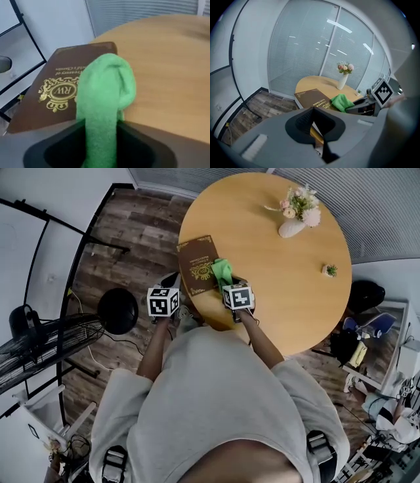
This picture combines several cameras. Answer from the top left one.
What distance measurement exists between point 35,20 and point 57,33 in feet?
1.052

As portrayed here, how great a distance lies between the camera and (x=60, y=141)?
0.068 metres

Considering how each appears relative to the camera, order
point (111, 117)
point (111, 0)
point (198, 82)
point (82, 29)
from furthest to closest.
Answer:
point (82, 29)
point (111, 0)
point (198, 82)
point (111, 117)

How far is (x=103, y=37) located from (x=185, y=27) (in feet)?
1.056

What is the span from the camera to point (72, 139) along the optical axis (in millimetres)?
80

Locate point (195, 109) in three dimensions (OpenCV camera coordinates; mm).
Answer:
(153, 50, 160)

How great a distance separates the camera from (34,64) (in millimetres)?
1244

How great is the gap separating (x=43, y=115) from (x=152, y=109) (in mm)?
171

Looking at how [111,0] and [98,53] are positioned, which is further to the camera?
[111,0]

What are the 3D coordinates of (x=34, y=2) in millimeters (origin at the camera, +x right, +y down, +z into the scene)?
(-780, -857, 870)

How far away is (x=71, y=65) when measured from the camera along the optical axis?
210mm

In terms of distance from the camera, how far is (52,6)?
101.9 centimetres

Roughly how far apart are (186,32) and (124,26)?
0.238 meters

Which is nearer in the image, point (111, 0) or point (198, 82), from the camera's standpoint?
point (198, 82)

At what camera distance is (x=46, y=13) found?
1027 millimetres

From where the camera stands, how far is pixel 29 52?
113.1 cm

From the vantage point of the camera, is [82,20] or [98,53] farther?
[82,20]

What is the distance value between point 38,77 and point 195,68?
0.342 metres

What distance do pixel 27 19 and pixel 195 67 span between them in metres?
1.436

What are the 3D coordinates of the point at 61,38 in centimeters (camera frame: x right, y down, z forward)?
(-58.8, -59.9, 133.1)

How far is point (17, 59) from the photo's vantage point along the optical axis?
106.7cm

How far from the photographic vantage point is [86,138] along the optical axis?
0.097 m

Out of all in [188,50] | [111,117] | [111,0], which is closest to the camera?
[111,117]
